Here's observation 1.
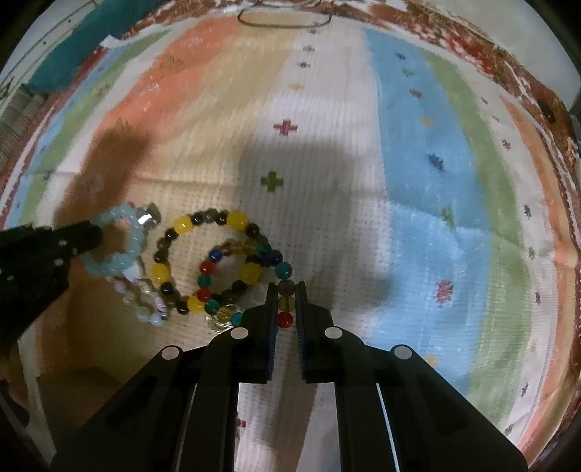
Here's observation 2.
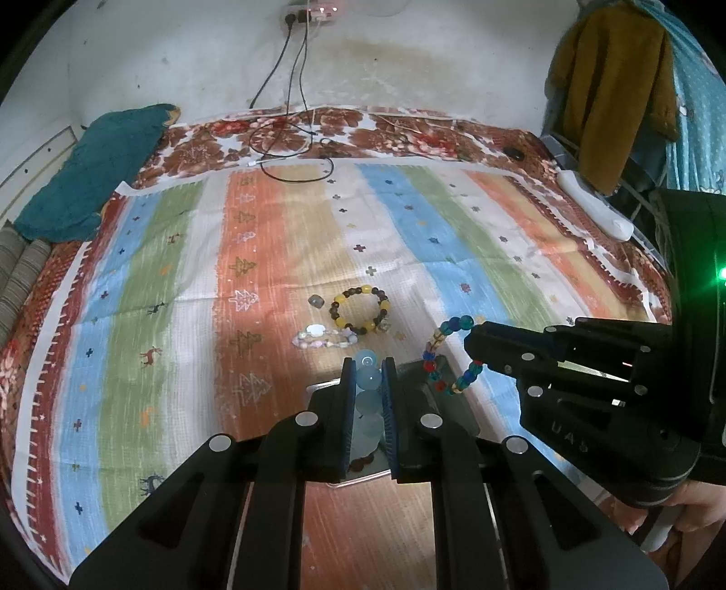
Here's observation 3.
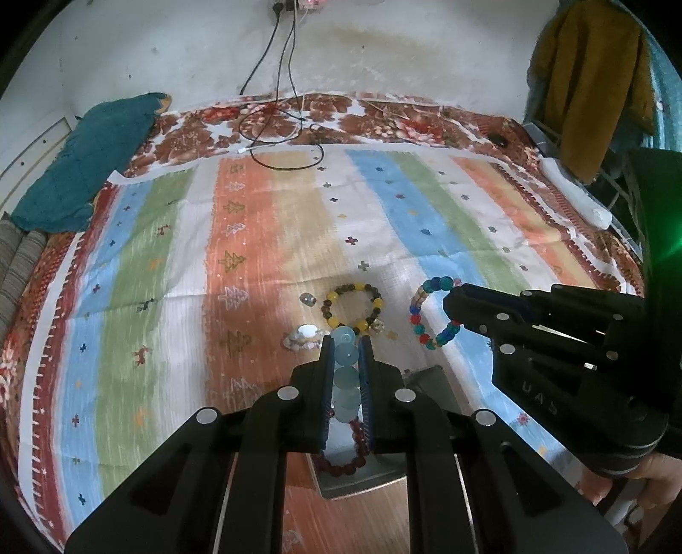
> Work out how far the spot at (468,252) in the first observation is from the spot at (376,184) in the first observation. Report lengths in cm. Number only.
10.0
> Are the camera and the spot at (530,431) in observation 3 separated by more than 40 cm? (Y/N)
N
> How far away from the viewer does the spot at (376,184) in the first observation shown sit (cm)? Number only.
15.4
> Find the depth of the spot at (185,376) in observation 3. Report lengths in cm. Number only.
24.6
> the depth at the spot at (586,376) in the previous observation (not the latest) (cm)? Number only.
9.0
